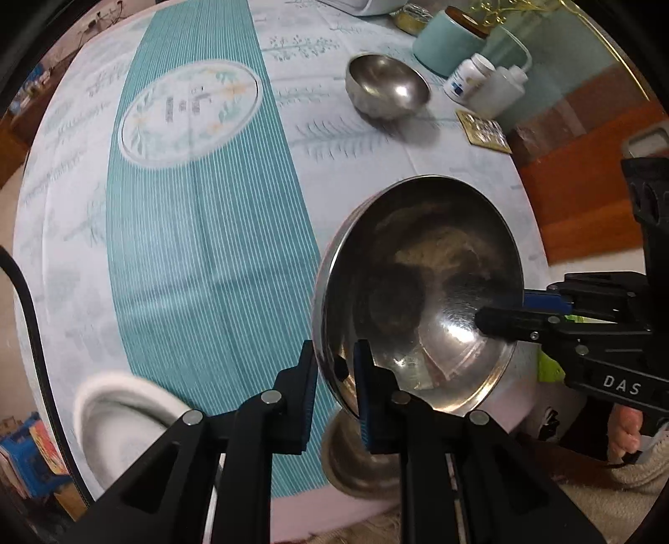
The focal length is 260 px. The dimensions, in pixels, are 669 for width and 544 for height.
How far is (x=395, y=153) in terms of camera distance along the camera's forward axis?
266mm

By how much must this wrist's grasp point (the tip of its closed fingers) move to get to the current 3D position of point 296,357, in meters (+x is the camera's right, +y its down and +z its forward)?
(-0.032, 0.029, 0.088)

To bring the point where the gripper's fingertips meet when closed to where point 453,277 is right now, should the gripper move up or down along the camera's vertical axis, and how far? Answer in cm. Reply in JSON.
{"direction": "up", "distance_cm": 3.9}

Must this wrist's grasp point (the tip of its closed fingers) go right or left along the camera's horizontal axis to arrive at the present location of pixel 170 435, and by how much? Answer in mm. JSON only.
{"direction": "left", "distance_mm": 45}

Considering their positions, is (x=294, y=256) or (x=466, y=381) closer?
(x=466, y=381)

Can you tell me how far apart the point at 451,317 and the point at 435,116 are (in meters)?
0.315

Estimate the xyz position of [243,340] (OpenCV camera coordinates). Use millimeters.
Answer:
(-77, 49, 209)

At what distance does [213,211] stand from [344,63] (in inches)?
11.27

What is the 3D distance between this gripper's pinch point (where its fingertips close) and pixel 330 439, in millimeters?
90

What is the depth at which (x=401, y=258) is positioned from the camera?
12.9 centimetres

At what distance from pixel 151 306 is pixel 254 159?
17.3 centimetres

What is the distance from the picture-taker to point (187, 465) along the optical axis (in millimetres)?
43

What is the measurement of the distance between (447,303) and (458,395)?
0.052 metres

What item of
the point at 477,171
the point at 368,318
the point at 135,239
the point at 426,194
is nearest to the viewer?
the point at 426,194

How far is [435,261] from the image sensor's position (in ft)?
0.436

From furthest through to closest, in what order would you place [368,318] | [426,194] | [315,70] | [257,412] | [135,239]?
[315,70]
[135,239]
[368,318]
[426,194]
[257,412]

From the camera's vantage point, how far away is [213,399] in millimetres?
196

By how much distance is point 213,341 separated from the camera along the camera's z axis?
203 mm

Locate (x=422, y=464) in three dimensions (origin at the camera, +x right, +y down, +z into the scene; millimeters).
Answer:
(20, 41, 46)

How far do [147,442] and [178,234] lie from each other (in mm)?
202

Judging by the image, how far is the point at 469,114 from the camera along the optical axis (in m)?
0.304

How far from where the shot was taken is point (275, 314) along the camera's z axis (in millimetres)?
218

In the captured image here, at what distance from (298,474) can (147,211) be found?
299mm

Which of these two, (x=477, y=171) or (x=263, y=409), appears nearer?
(x=263, y=409)

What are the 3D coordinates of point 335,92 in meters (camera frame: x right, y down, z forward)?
(0.003, -0.241, 0.260)

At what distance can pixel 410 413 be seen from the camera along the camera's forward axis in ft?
0.209

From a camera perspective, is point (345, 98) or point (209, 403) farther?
point (345, 98)
